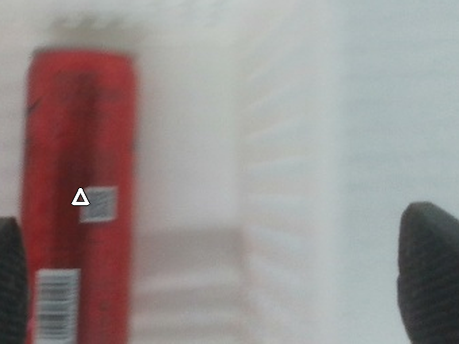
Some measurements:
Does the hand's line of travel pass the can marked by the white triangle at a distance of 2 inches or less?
nope
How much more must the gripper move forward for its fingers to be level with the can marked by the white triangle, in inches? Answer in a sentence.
The forward offset of the can marked by the white triangle from the gripper's fingertips along the approach axis is 4.9 inches.
